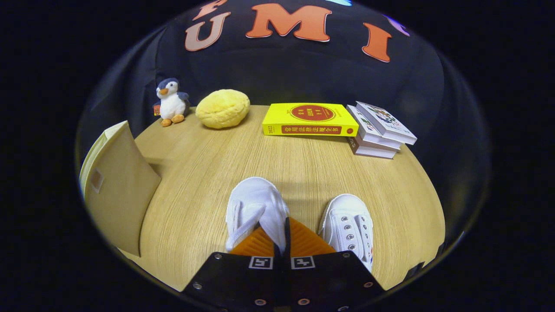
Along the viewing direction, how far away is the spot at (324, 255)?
6.9 centimeters
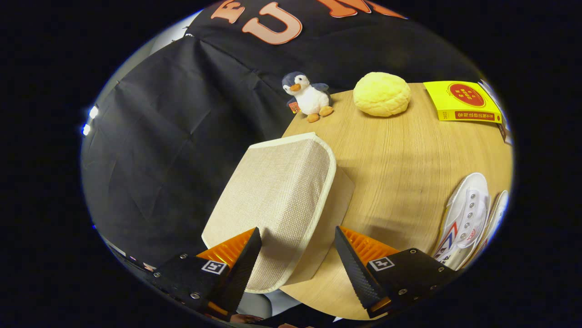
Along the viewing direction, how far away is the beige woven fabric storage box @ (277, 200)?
17.4 centimeters
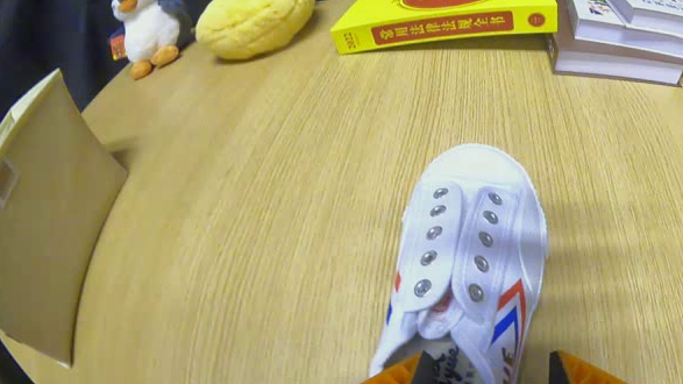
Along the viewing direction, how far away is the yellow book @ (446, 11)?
36.3 centimeters
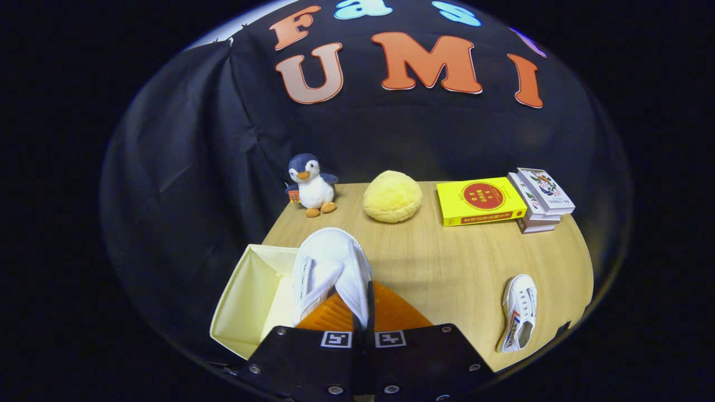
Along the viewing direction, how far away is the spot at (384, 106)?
57.6 centimeters
